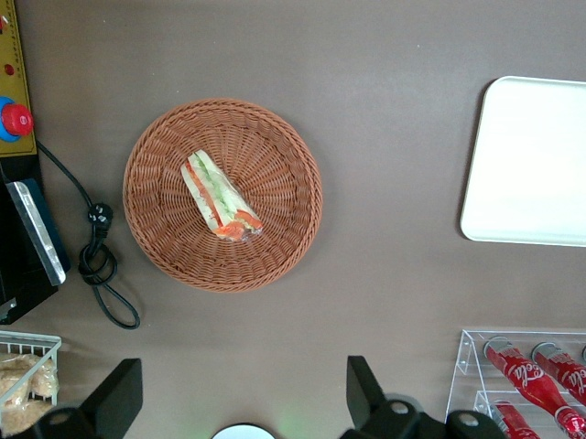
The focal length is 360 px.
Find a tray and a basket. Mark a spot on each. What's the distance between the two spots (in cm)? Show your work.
Tray: pixel (532, 164), depth: about 58.3 cm
Basket: pixel (284, 195), depth: about 56.7 cm
Difference in the image plane: about 41.3 cm
Depth difference = 58.3 - 56.7 = 1.6 cm
Distance = sqrt(difference in the image plane^2 + depth difference^2) = sqrt(41.3^2 + 1.6^2) = 41.3 cm
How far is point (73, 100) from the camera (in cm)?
53.2
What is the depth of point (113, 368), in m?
0.648
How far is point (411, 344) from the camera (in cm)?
66.1
